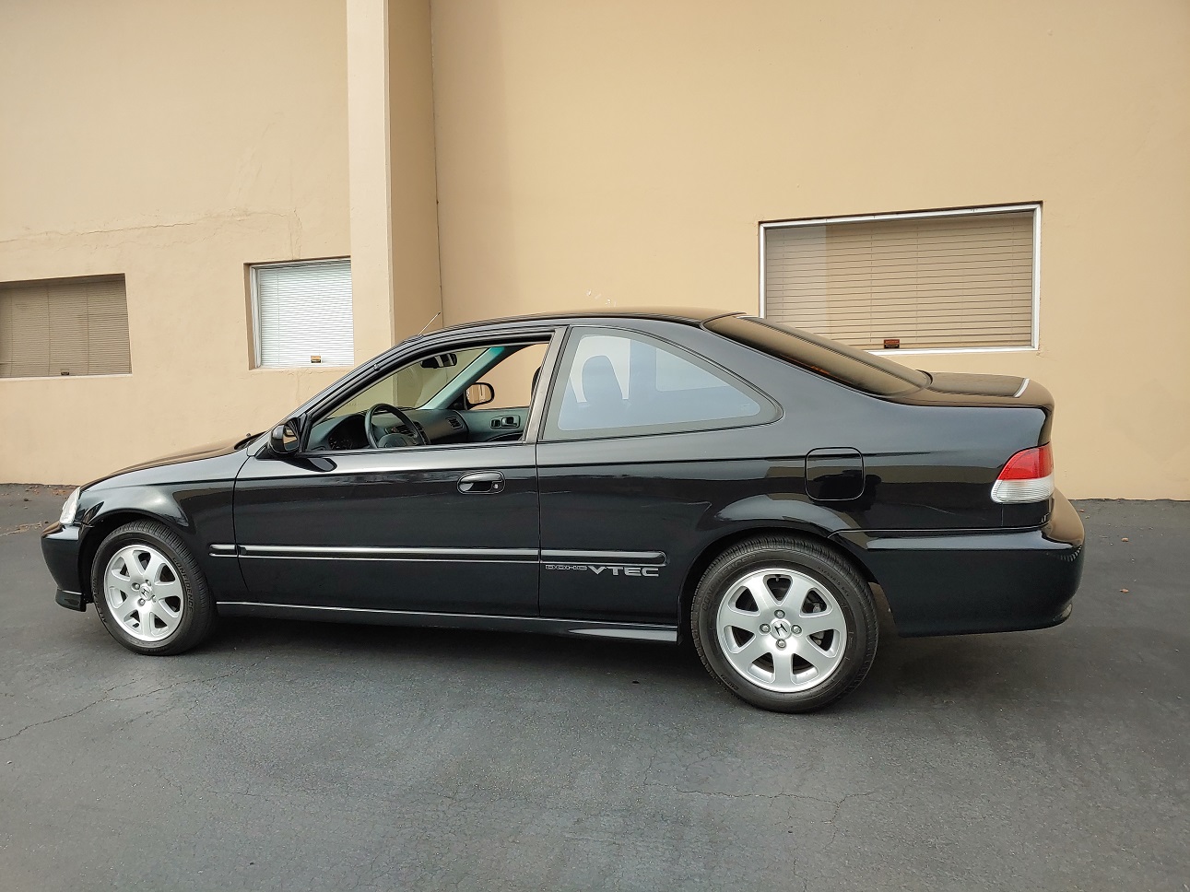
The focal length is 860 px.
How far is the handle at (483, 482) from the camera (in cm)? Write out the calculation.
Opposite edges: (457, 483), (504, 482)
True size ≈ 16.8 cm
Size in the image = √((504 − 457)² + (483 − 482)²) = 47 px
Distance from the camera = focal length × true size / size in the image = 860 × 16.8 / 47 = 307.4 cm
